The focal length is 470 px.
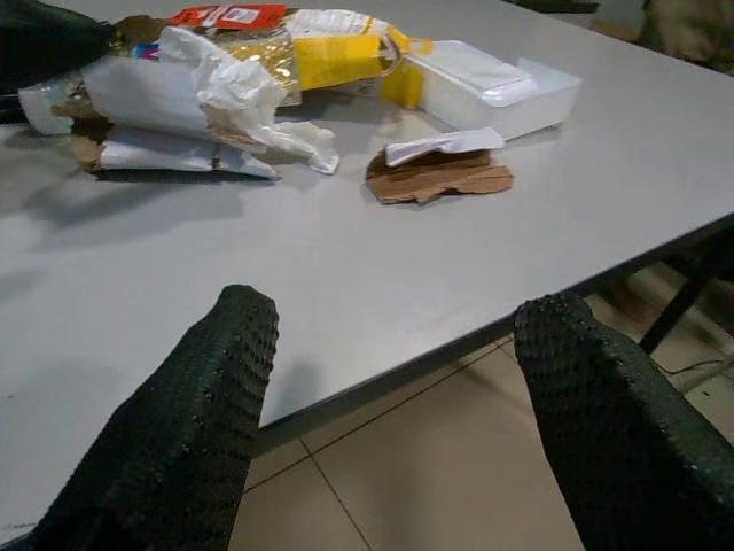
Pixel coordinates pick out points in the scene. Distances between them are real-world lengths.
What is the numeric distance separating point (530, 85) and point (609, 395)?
33.3 cm

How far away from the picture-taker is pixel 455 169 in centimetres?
27.9

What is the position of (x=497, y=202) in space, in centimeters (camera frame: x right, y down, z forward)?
(7.8, -4.0, 27.4)

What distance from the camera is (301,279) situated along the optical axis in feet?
0.67

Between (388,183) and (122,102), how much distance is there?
0.452 feet

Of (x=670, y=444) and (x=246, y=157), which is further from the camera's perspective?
(x=246, y=157)

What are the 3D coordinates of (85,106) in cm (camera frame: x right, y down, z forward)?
(-13.2, -7.8, 21.8)

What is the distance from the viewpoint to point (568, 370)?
0.263 ft

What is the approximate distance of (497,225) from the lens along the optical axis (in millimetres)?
255

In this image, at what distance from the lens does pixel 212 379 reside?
0.217 ft

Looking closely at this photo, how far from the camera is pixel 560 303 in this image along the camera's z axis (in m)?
0.09

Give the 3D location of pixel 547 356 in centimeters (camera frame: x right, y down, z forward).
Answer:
(3.5, 1.6, 8.8)

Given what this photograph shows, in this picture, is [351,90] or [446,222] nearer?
[446,222]

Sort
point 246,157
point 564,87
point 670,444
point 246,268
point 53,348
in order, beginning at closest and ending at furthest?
point 670,444
point 53,348
point 246,268
point 246,157
point 564,87

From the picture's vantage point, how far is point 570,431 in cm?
7.8

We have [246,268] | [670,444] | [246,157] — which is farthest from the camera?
[246,157]

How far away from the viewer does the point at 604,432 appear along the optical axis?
68 mm

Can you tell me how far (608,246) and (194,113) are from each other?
0.736 ft

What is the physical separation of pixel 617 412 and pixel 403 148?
0.21 meters

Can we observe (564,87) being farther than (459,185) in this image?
Yes

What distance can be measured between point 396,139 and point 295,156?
8.0cm

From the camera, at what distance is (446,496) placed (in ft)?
2.59
